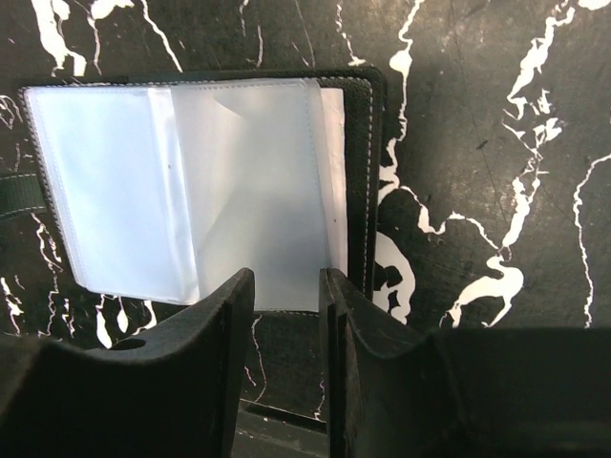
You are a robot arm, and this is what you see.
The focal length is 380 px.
the black strap left or right of hand: left
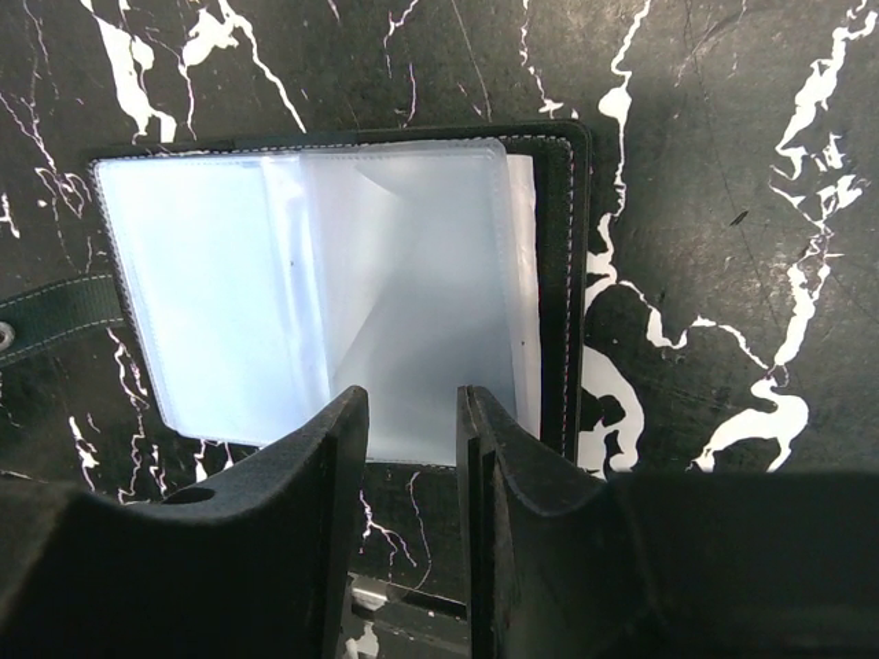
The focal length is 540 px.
the black strap left or right of hand: left
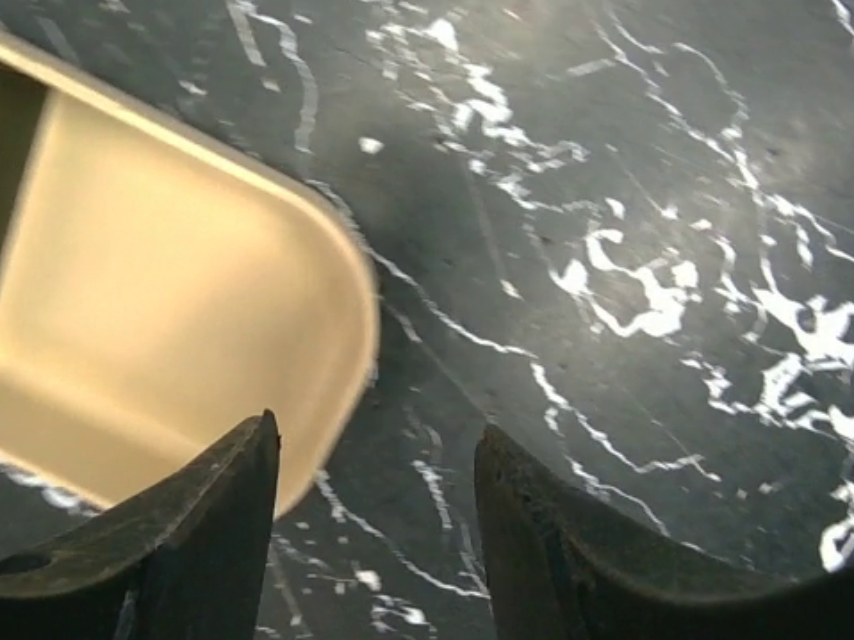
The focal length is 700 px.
the tan tray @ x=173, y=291 left or right of hand: left
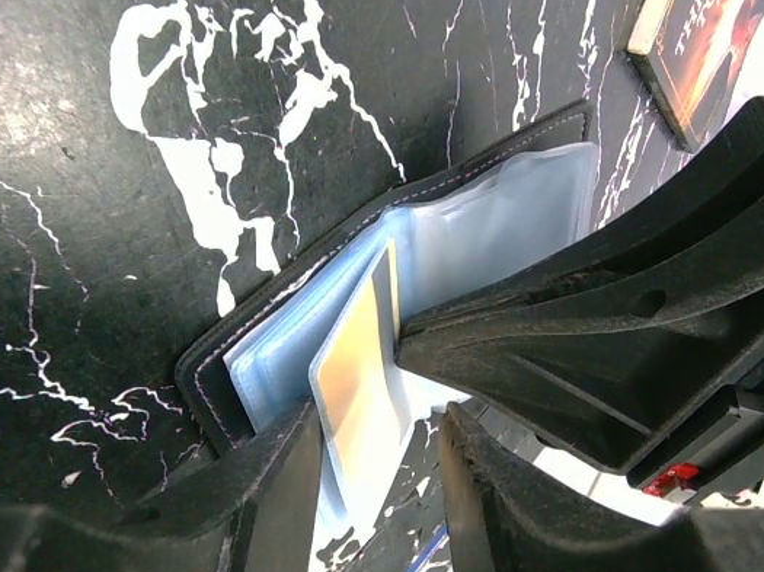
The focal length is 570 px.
the dark book left or right of hand: right
